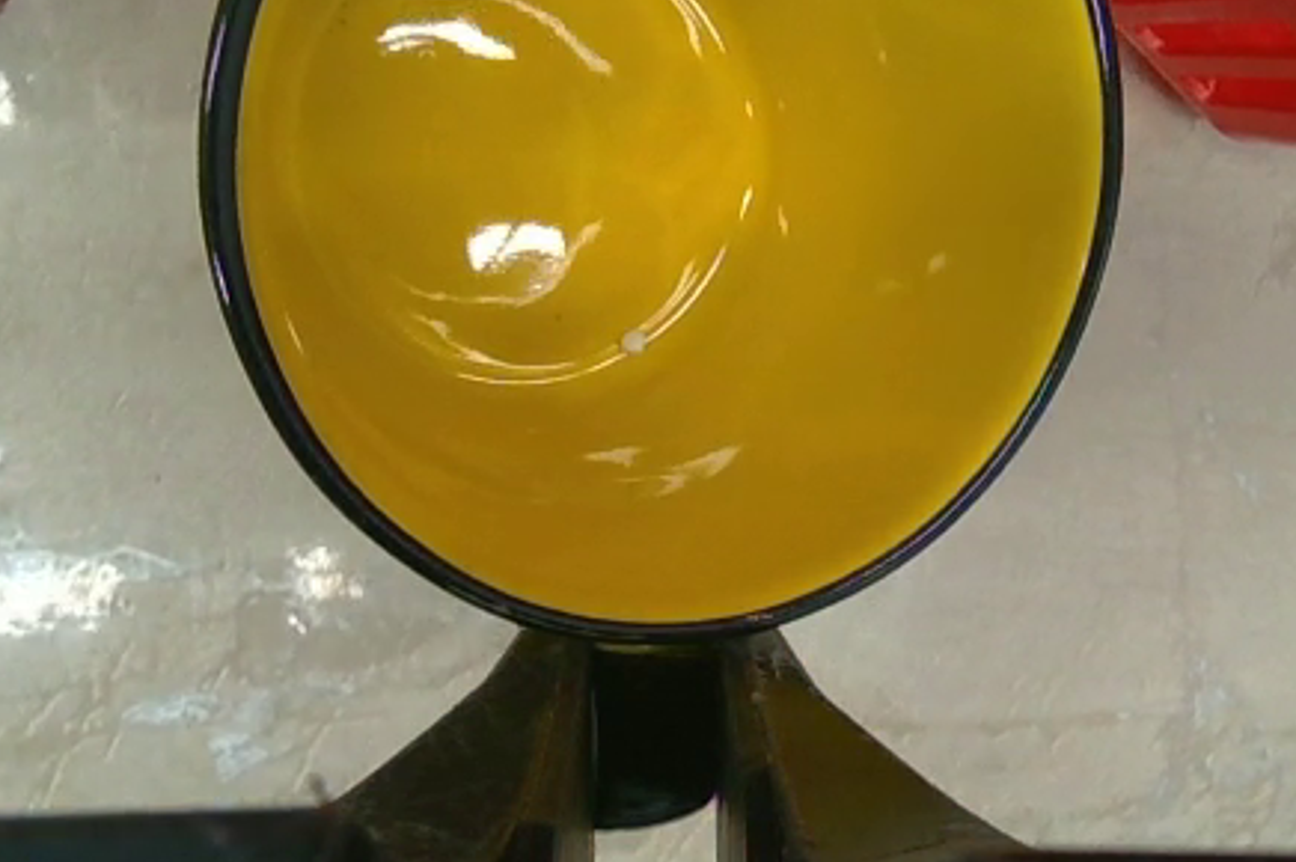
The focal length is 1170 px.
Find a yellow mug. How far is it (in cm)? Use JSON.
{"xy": [664, 123], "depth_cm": 17.5}
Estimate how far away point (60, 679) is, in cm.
22.7
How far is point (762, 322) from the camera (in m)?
0.16
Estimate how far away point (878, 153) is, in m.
0.14
